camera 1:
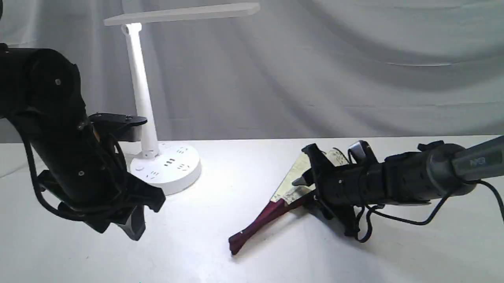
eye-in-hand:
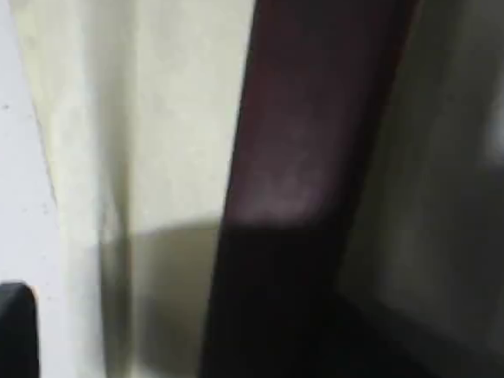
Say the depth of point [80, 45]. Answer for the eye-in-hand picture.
13.6 cm
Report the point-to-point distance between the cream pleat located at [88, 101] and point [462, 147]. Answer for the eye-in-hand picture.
6.7 cm
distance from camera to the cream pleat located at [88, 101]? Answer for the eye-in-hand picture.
13.8 cm
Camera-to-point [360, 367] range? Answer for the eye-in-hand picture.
9.3 cm
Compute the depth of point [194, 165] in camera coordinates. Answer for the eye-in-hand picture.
12.3 cm
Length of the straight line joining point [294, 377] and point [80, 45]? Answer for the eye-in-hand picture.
6.9 cm
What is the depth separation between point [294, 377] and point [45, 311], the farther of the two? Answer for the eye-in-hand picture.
9.4 cm
